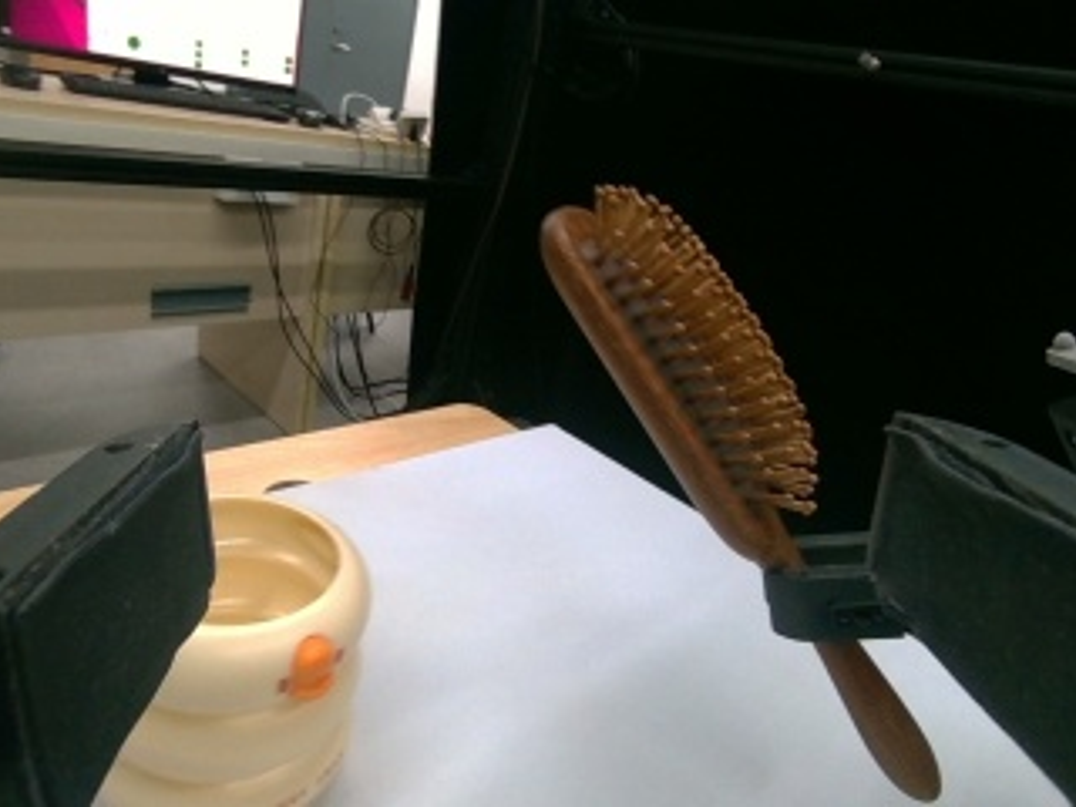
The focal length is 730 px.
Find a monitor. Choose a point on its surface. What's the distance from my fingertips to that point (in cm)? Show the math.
Where the fingertips would meet: pixel (527, 451), depth ~ 11.4 cm
Monitor: pixel (213, 42), depth ~ 159.2 cm
Forward = object depth - fingertip depth = 159.2 - 11.4 = 147.8 cm
Right of the fingertips ~ -56.3 cm
Down from the fingertips ~ -80.2 cm
Straight-line distance = sqrt(forward**2 + right**2 + down**2) = sqrt(147.8**2 + (-56.3)**2 + (-80.2)**2) = 177.3 cm
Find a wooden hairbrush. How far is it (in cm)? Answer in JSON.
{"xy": [670, 324], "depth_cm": 21.8}
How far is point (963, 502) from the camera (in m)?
0.077
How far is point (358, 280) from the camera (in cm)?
172.6
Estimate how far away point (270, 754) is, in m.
0.257
